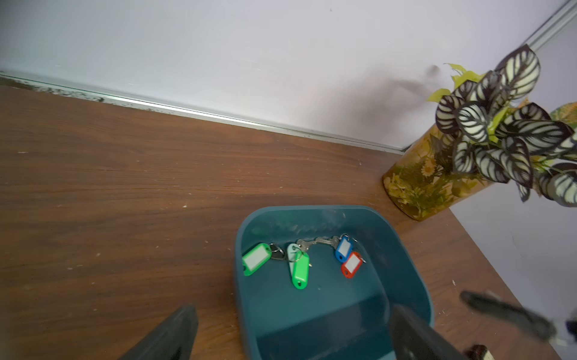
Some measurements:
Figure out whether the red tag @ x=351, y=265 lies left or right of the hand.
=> right
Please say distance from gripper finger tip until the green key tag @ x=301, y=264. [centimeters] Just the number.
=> 18.4
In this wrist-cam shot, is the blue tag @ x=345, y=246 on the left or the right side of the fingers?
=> right
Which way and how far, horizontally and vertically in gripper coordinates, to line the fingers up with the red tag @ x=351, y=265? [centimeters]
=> right 9.7, then down 14.5
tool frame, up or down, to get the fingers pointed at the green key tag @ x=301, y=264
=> down
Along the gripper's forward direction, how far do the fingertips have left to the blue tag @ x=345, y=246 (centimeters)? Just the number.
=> 19.2
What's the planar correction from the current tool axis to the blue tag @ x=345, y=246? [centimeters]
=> right 9.1, then down 12.9
